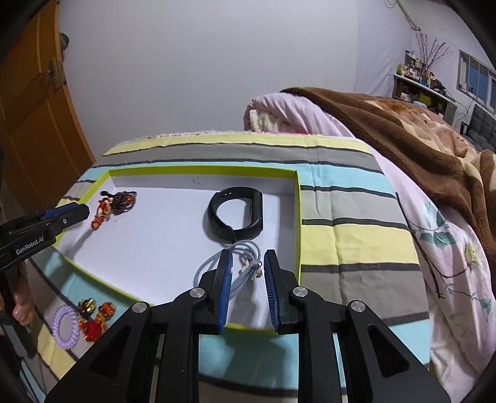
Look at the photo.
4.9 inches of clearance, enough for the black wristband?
yes
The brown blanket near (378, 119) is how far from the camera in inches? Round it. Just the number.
15
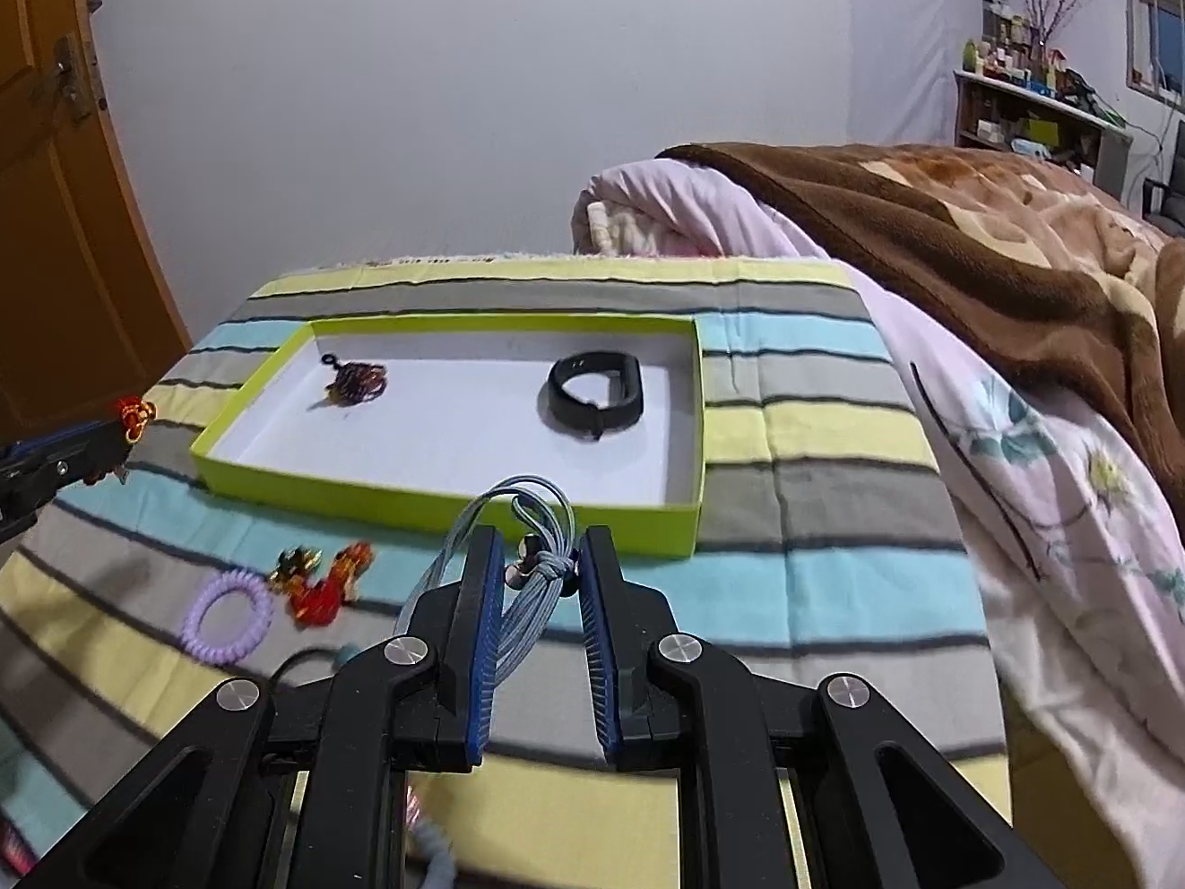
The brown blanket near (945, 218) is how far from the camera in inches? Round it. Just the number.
21
